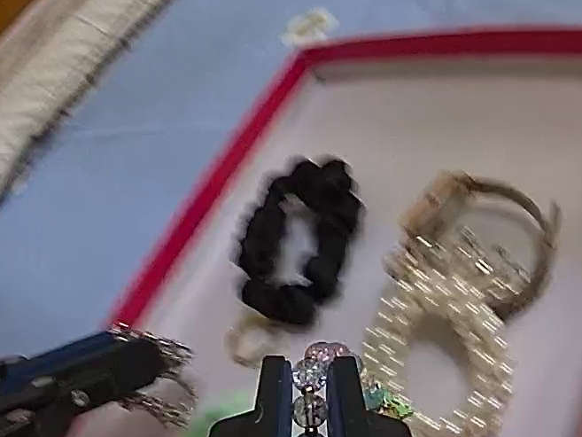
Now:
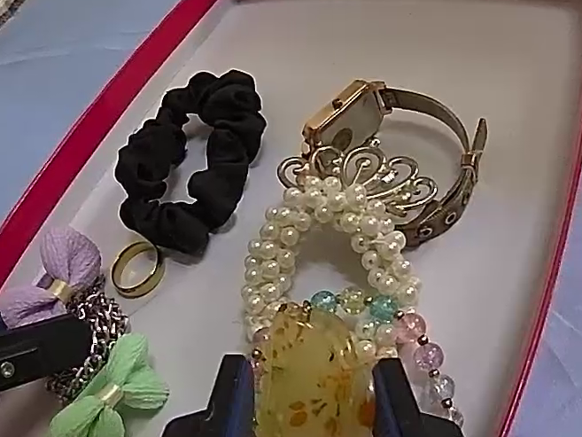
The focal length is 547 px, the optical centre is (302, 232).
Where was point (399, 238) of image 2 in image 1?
[496, 321]
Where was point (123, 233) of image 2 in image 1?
[238, 308]
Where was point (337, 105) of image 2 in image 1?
[432, 200]
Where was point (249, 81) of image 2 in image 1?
[344, 167]
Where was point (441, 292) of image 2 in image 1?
[528, 360]
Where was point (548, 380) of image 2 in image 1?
out of view
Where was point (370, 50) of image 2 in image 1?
[450, 133]
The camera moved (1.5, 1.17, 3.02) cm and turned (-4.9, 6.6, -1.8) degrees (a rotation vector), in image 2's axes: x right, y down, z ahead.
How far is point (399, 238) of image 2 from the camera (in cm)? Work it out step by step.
Same point in image 1: (496, 321)
Lens distortion: too large to triangulate
Depth by eye ~ 15.7 cm
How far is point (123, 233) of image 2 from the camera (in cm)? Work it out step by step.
Same point in image 1: (238, 308)
Lens distortion: too large to triangulate
Depth by eye ~ 22.6 cm
